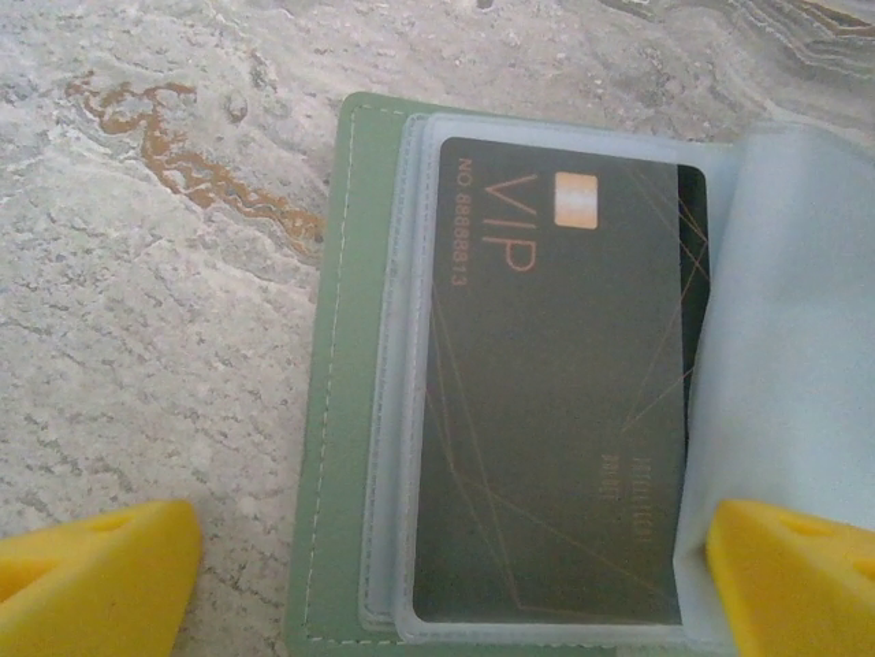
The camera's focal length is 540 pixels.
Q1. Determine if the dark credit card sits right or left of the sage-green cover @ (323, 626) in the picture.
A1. right

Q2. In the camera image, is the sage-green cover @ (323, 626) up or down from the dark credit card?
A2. down

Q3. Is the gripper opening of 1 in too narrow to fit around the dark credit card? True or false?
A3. True.

